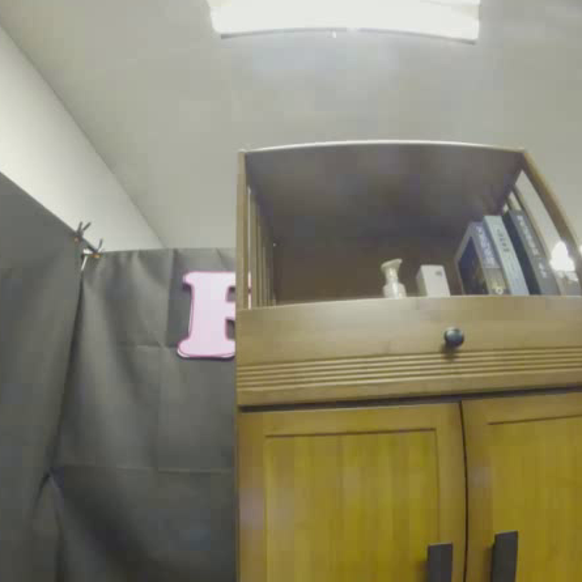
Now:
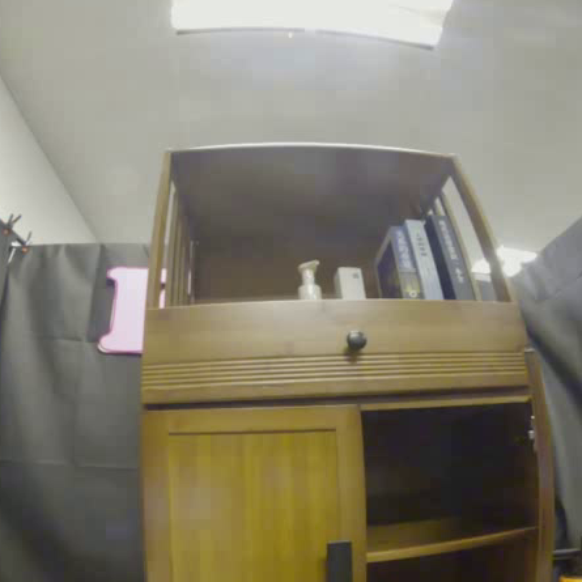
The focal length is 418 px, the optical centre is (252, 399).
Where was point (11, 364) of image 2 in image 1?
[90, 369]
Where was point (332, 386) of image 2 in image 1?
[431, 385]
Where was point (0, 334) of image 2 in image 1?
[78, 340]
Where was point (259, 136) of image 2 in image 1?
[321, 138]
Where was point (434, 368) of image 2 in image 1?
[529, 364]
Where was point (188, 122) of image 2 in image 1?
[246, 125]
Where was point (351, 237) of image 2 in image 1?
[430, 234]
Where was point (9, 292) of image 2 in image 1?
[85, 299]
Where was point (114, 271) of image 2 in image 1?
[190, 276]
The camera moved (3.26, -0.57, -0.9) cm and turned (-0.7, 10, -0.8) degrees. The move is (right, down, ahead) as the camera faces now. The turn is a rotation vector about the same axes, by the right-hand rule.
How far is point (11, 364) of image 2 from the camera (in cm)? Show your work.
Match in image 1: (90, 369)
Lens distortion: too large to triangulate
Depth ~ 109.8 cm
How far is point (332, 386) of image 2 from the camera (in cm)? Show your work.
Match in image 1: (431, 385)
Lens distortion: too large to triangulate
Depth ~ 54.0 cm
